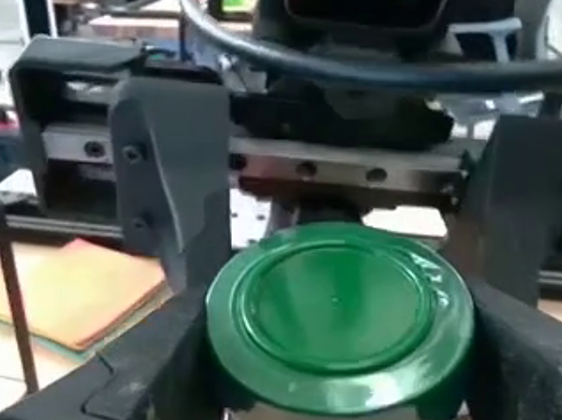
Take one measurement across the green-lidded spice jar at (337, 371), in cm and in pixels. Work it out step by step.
Actual size ≈ 3.6 cm
Opposite edges: (218, 371), (465, 371)
Size in the image = 465 - 218 = 247 px
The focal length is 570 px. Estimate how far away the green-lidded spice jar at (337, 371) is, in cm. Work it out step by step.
Distance from the camera = focal length · actual size / size in the image = 570 · 3.6 / 247 = 8.3 cm
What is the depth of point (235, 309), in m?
0.09
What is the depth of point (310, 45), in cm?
16.1
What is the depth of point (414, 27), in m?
0.15
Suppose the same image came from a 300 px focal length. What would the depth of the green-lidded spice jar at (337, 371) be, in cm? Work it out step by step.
Distance from the camera = focal length · actual size / size in the image = 300 · 3.6 / 247 = 4.4 cm
